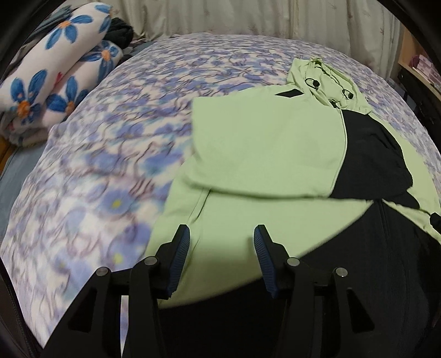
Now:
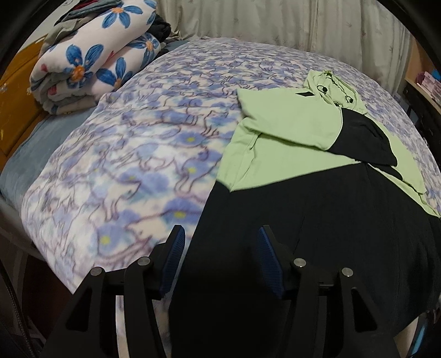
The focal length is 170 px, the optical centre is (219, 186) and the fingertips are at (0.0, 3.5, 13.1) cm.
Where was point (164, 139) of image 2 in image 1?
[90, 202]
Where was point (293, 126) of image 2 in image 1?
[272, 158]
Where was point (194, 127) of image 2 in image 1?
[123, 179]
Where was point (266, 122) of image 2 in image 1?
[223, 162]
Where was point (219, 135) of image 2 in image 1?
[153, 193]
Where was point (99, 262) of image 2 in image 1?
out of view
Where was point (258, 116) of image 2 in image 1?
[210, 153]
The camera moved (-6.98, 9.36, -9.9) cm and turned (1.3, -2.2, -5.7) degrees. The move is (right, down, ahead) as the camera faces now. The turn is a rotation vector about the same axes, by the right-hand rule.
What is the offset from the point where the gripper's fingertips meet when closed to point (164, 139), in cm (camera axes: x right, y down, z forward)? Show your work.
Match in image 1: (90, 202)
Lens distortion: too large to triangulate
Depth ≈ 28.7 cm
Right of the camera ≈ -9.9 cm
Down from the camera ≈ -8.6 cm
Offset = (right, down, depth) - fingertips = (-9.9, -8.6, 28.7) - (0.0, 3.5, 13.1) = (-9.9, -12.1, 15.6) cm
Would the fingertips close on that exact spot? no
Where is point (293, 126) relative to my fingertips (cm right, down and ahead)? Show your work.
Match in image 1: (272, 158)
Lens distortion: too large to triangulate
Depth ≈ 28.8 cm
Right of the camera ≈ 14.2 cm
Down from the camera ≈ -11.4 cm
Offset = (right, down, depth) - fingertips = (14.2, -11.4, 28.8) - (0.0, 3.5, 13.1) = (14.2, -14.9, 15.7) cm
Would the fingertips close on that exact spot? no
